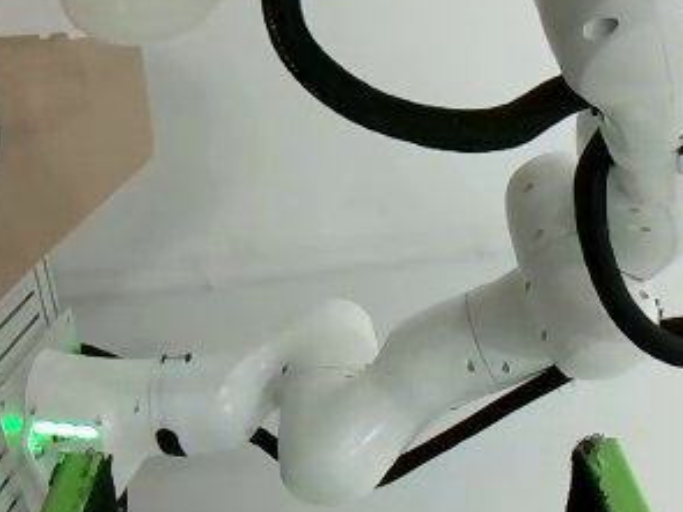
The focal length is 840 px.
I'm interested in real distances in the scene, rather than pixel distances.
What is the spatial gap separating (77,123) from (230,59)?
926 mm

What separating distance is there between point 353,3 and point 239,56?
0.258 meters

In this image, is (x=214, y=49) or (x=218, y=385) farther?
(x=214, y=49)

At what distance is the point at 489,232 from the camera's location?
1.794m

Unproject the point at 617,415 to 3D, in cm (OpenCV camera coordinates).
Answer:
(65.8, 38.6, 191.4)

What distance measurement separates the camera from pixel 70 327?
41.74 inches

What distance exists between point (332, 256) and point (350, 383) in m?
0.944

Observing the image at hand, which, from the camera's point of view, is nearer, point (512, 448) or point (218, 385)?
point (218, 385)

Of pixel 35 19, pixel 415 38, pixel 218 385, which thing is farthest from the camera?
pixel 415 38

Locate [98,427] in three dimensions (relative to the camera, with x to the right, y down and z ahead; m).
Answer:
(-0.267, 0.192, 0.889)

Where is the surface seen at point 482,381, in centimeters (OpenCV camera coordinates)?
(14.1, 12.6, 82.6)

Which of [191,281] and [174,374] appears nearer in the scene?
[174,374]

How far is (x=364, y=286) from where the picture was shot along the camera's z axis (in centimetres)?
182.8

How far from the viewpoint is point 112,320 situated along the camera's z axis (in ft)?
5.965

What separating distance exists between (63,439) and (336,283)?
0.994 m

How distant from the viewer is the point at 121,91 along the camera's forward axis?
0.913m

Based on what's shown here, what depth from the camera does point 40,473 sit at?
0.897 metres

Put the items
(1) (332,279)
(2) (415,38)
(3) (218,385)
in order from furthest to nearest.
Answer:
(1) (332,279), (2) (415,38), (3) (218,385)

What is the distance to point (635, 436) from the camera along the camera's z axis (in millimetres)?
1942

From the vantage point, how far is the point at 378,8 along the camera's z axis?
1.587 metres

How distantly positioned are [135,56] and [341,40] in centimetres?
72.0

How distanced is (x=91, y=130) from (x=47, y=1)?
0.797 feet

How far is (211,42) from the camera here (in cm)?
164.7
